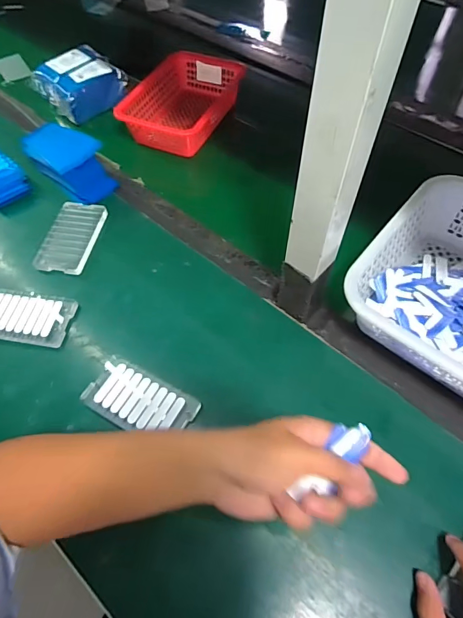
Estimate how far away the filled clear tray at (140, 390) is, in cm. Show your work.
Opposite edges: (98, 377), (188, 425)
True size ≈ 11.6 cm
Size in the image = √((188 − 98)² + (425 − 377)²) = 102 px
Focal length ≈ 400 px
Depth = focal length × true size ÷ size in the image = 400 × 11.6 ÷ 102 = 45.5 cm
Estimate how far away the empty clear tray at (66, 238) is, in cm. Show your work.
Opposite edges: (85, 204), (54, 271)
True size ≈ 10.8 cm
Size in the image = √((85 − 54)² + (271 − 204)²) = 74 px
Depth = focal length × true size ÷ size in the image = 400 × 10.8 ÷ 74 = 58.4 cm
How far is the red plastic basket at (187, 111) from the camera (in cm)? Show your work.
Opposite edges: (142, 145), (228, 59)
True size ≈ 21.9 cm
Size in the image = √((228 − 142)² + (145 − 59)²) = 122 px
Depth = focal length × true size ÷ size in the image = 400 × 21.9 ÷ 122 = 71.8 cm
